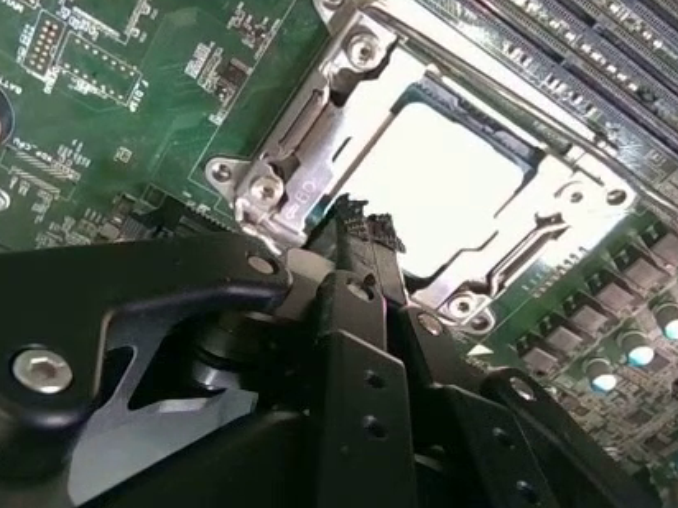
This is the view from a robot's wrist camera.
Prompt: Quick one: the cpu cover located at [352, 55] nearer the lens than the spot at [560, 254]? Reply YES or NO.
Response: YES

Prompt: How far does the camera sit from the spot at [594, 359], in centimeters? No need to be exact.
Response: 22 centimeters

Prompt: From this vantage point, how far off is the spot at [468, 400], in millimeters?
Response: 100 millimeters

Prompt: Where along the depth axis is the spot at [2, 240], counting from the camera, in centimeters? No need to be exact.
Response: 20 centimeters

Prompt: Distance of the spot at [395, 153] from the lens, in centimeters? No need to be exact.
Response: 17 centimeters

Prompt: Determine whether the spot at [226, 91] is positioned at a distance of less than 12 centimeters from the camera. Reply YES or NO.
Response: NO

